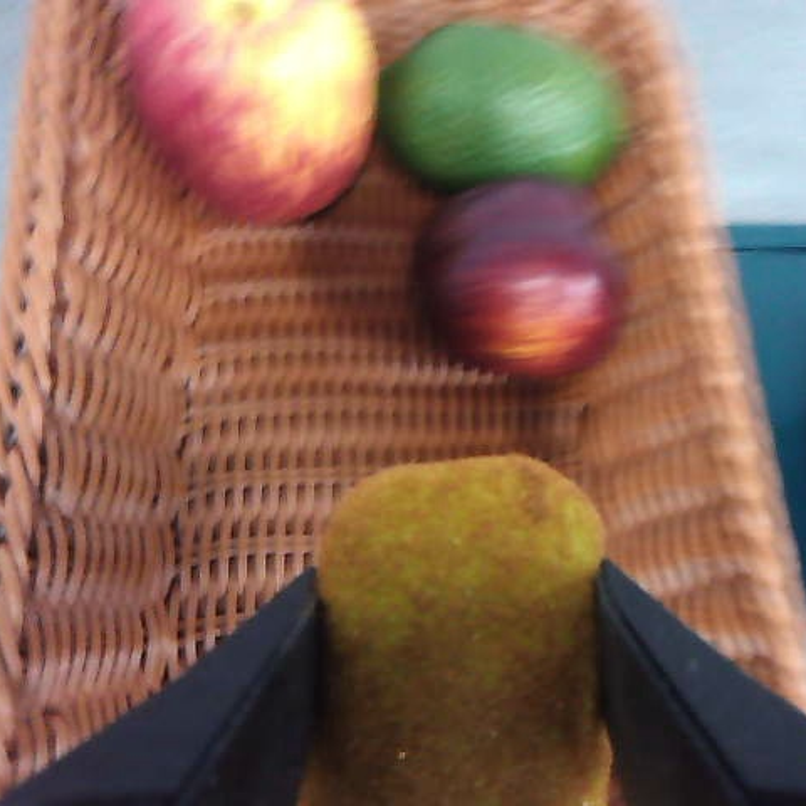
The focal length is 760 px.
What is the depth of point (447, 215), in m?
0.229
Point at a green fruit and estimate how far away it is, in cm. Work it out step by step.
Pixel: (499, 104)
Opposite edges: (380, 109), (623, 97)
Span in the image = sqrt((623 - 380)^2 + (109 - 97)^2) = 243 px
True span ≈ 7.9 cm
Distance = focal length * true span / span in the image = 760 * 7.9 / 243 = 24.7 cm
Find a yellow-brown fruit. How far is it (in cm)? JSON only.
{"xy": [464, 630], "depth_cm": 9.9}
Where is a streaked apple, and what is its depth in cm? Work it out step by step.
Pixel: (251, 99)
Opposite edges: (141, 111), (375, 111)
Span in the image = 375 - 141 = 234 px
True span ≈ 6.7 cm
Distance = focal length * true span / span in the image = 760 * 6.7 / 234 = 21.8 cm
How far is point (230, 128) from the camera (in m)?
0.209
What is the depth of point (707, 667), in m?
0.088
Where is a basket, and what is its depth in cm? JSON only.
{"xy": [98, 506], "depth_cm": 19.6}
